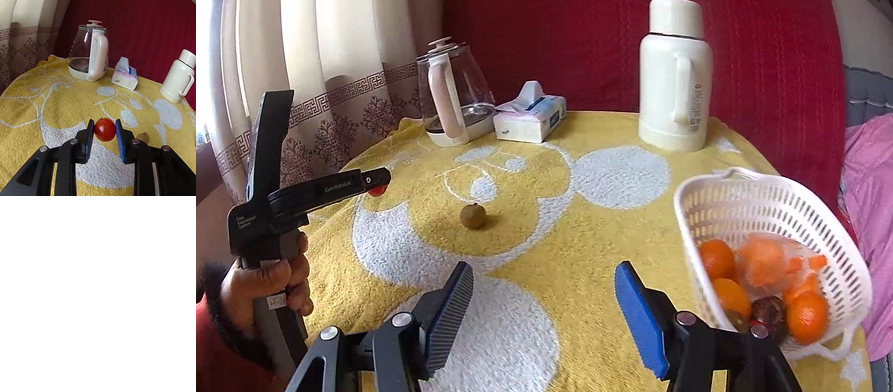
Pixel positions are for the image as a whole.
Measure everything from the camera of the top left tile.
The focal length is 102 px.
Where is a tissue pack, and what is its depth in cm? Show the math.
Location: (124, 77)
Endpoints: (114, 69), (137, 77)
Apparent size = sqrt((137 - 114)^2 + (77 - 69)^2) = 24 px
True size ≈ 8.7 cm
Depth = focal length * true size / apparent size = 102 * 8.7 / 24 = 37.0 cm
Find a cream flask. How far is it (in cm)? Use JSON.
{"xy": [179, 77], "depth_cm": 34.0}
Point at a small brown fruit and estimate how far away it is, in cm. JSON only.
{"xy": [143, 137], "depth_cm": 18.4}
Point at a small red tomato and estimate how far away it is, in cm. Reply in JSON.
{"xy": [105, 129], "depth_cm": 11.4}
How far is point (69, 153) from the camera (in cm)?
6.5
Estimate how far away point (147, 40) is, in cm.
75.4
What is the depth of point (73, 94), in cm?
26.2
